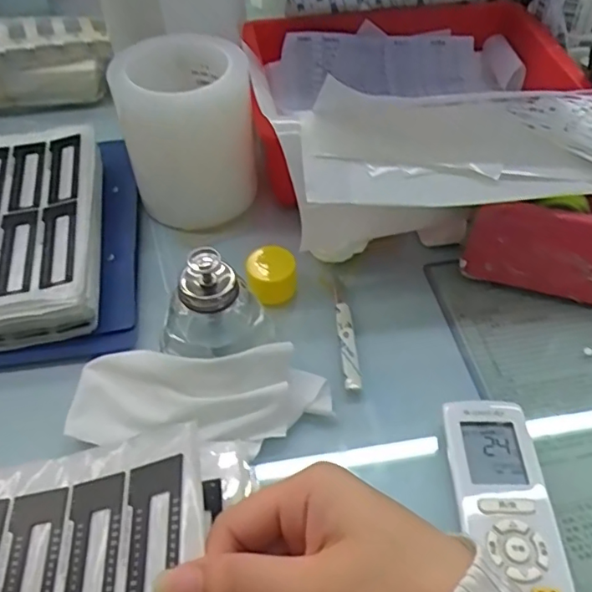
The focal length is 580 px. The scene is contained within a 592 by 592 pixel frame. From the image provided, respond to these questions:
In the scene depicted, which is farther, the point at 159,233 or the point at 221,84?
the point at 159,233

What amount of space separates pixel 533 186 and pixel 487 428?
0.174 m

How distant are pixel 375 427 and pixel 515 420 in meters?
0.090

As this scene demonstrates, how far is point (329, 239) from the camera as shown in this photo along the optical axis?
0.430m

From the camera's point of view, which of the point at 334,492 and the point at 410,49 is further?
the point at 410,49

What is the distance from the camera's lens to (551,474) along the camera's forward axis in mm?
365

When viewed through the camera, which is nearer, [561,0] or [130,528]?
[130,528]

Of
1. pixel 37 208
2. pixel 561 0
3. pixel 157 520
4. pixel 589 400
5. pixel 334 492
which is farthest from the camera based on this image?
pixel 561 0

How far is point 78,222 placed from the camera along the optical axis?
17.59 inches

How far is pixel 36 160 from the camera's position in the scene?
0.493m

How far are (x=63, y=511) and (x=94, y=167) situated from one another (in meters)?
0.319

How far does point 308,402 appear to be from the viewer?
1.275 feet

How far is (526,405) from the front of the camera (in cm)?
40.3

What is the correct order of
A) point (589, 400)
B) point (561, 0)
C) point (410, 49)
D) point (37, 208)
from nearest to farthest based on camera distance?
point (589, 400) < point (37, 208) < point (561, 0) < point (410, 49)

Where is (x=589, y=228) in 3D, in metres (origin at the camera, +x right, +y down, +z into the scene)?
(0.204, -0.047, 0.401)

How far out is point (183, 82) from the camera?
493 mm

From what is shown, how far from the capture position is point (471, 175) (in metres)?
0.405

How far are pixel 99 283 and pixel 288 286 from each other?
5.65 inches

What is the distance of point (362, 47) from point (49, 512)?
0.511m

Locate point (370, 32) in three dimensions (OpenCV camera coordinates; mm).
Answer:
(76, -270, 592)

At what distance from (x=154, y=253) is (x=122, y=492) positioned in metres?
0.269

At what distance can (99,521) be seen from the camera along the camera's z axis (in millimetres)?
253

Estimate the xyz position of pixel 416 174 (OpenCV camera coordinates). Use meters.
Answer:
(0.085, -0.086, 0.407)
